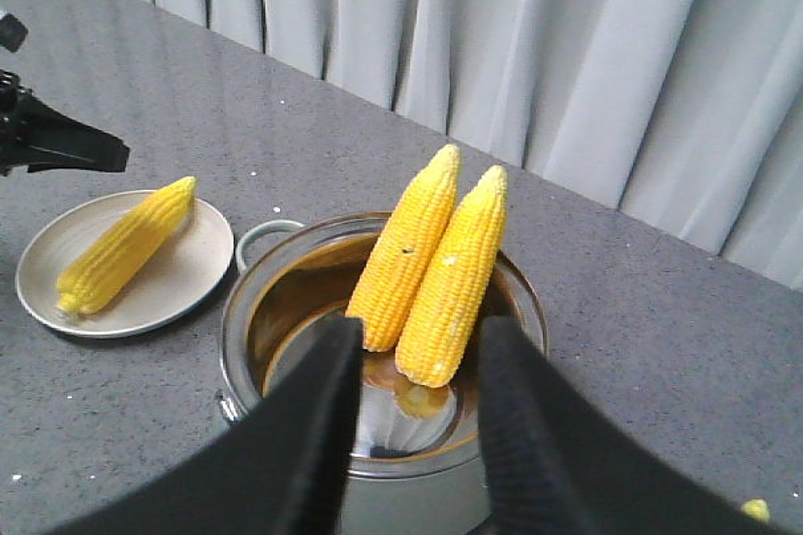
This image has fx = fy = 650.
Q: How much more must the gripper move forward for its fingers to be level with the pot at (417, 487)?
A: The approach depth from the fingertips to the pot at (417, 487) is about 7.9 in.
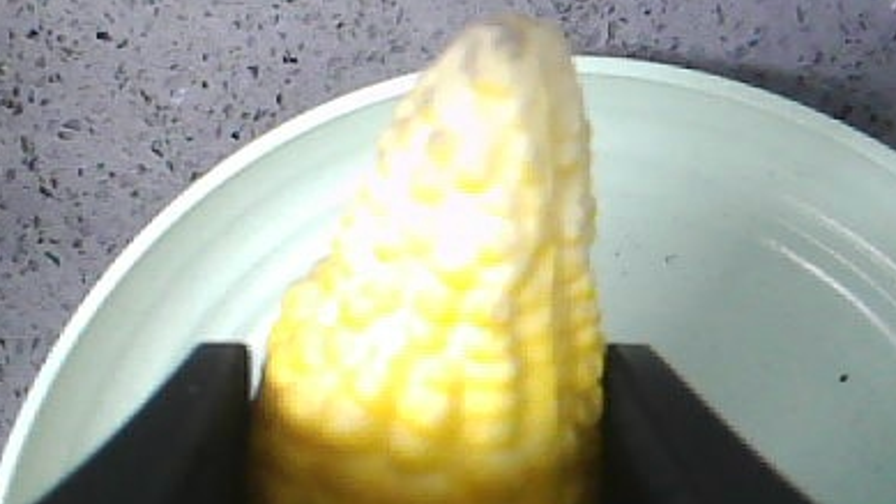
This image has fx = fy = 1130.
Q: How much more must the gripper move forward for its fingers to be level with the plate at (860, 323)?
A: The approach depth from the fingertips to the plate at (860, 323) is about 2.7 in.
